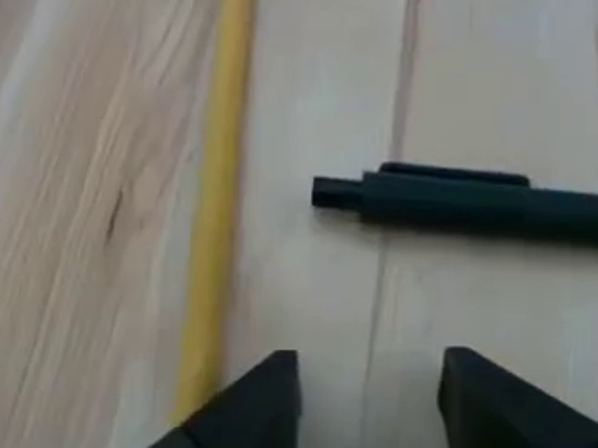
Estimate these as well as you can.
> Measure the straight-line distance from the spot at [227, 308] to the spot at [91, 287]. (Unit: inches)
~1.1 in
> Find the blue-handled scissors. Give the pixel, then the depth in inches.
I don't see any blue-handled scissors in this image.
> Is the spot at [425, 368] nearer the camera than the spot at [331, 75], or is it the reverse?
the spot at [425, 368]
